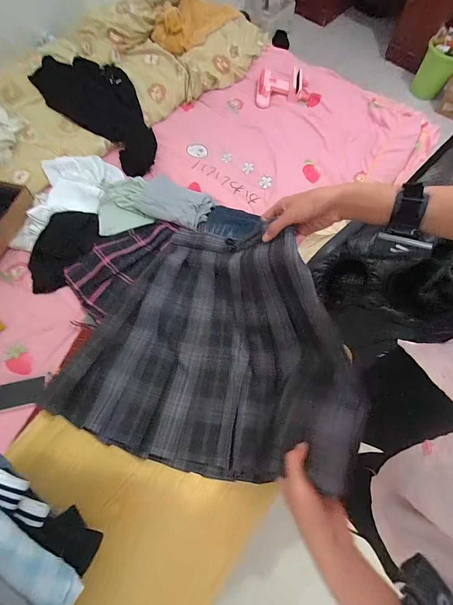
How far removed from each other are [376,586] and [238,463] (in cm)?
21.0

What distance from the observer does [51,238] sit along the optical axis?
97.5 centimetres

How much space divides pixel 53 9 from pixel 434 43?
6.442 feet

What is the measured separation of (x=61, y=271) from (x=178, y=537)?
79.4cm

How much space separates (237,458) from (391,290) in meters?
0.72

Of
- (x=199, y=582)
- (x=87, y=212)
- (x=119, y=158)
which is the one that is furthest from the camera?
(x=119, y=158)

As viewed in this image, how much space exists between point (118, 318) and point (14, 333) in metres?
0.53

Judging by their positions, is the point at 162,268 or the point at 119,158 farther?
the point at 119,158

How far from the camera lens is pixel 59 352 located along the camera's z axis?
874 millimetres

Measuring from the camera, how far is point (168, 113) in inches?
48.31

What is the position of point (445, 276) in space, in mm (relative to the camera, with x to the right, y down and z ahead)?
(613, -73, 850)

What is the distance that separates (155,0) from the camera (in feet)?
4.05

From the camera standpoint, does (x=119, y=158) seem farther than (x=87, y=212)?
Yes

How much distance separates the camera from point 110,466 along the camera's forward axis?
49.4 cm

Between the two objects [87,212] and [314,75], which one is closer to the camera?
[87,212]

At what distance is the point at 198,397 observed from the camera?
0.52 m

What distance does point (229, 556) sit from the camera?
0.47m

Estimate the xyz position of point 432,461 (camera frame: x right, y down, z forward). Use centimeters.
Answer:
(25.7, 19.8, 37.9)

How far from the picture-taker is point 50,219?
0.98m

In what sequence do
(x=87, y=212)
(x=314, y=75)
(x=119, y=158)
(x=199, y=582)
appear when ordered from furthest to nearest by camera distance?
(x=314, y=75), (x=119, y=158), (x=87, y=212), (x=199, y=582)

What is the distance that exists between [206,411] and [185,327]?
0.15 metres

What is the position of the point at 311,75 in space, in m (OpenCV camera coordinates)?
(0.357, -0.949, 1.271)

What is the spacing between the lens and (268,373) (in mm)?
507
